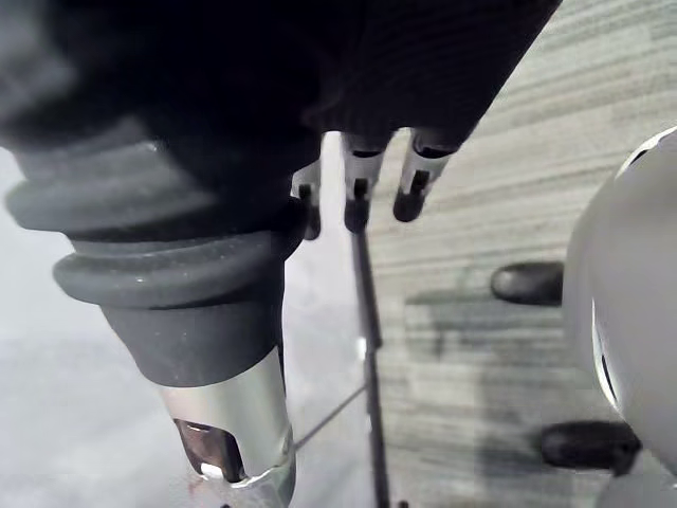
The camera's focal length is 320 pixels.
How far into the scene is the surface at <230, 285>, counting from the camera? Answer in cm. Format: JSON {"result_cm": 6.3}
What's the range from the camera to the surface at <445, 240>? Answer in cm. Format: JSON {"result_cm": 59.7}
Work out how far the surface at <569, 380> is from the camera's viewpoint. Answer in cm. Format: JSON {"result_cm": 50.3}
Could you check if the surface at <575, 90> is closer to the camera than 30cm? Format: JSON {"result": false}
